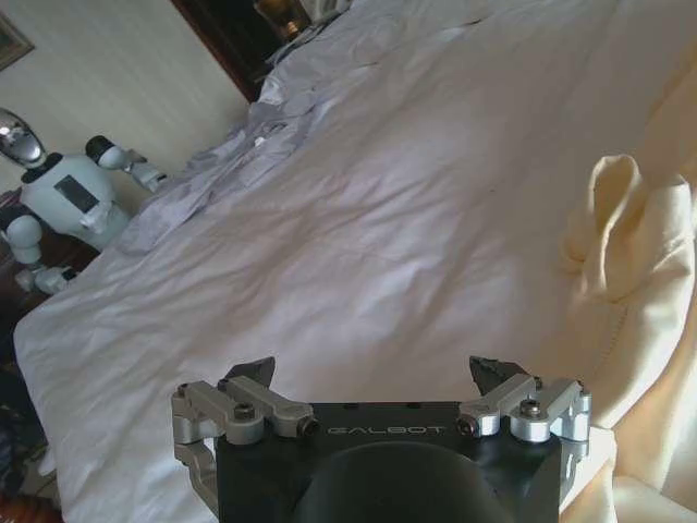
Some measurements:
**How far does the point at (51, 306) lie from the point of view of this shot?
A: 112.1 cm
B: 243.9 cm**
A

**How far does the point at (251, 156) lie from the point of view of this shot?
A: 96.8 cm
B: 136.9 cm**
A

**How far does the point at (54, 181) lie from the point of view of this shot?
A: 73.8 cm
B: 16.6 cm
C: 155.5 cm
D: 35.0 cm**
C

